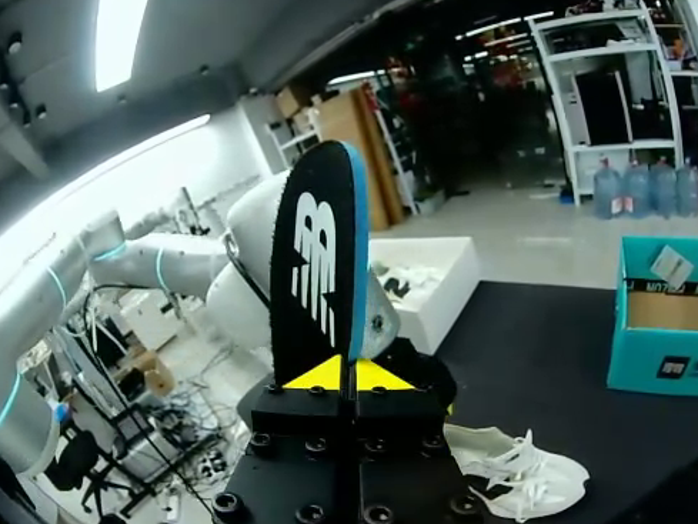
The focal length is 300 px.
**Give me the depth of the spot at pixel x=273, y=72. Answer in m. No need to be exact. Digits only.**
4.1

**Would the spot at pixel x=240, y=84 be more than 8 meters from the camera in this shot? Write 1 for yes and 0 for no.**
0

**What's the distance between the spot at pixel x=273, y=72 and the spot at pixel x=344, y=3 (m)? No need to be exact. Digits only.**
1.9

**Less than 1 meter from the camera: is that where the spot at pixel x=463, y=299 is? Write 1 for yes and 0 for no.**
1

**Camera distance of the spot at pixel x=474, y=303 (m)? No need to be exact. Digits only.**
0.8

**Give me the direct distance from the spot at pixel x=463, y=299 to the spot at pixel x=240, y=84. Answer in m. No need to be exact. Digits only.**
5.4

